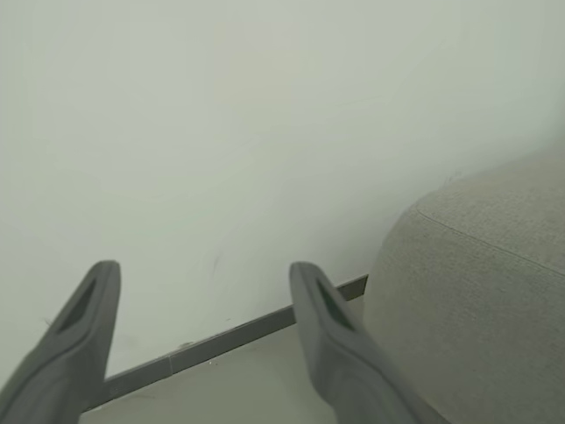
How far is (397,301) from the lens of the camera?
1.979ft

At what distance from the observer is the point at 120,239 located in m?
0.643

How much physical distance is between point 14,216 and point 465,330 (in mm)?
592

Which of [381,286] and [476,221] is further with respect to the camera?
[381,286]

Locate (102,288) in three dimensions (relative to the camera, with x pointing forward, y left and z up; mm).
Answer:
(93, 41, -18)

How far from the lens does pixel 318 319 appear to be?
0.090 meters

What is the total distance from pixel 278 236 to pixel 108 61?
0.426m

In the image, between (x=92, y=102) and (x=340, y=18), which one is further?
(x=340, y=18)

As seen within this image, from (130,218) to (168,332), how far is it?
9.47 inches

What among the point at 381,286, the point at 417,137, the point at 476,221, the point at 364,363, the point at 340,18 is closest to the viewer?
the point at 364,363

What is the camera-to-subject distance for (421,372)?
578 millimetres

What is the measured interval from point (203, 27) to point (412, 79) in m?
0.430

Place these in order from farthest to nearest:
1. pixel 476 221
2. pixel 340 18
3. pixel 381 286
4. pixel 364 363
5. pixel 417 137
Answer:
pixel 417 137
pixel 340 18
pixel 381 286
pixel 476 221
pixel 364 363

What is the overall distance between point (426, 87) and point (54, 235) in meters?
0.725

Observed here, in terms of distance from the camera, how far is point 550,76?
108.7 cm

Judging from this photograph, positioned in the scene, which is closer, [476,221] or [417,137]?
[476,221]

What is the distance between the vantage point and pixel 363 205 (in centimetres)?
91.7

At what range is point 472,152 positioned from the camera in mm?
1044

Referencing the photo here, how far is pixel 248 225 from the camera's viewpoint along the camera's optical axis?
2.532ft

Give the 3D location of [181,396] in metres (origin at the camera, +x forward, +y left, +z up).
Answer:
(0.733, 0.179, -0.333)

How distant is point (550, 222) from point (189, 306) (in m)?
0.543

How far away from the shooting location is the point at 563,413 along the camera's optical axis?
1.432ft

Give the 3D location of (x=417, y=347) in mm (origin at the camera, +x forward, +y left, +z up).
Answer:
(579, -174, -178)
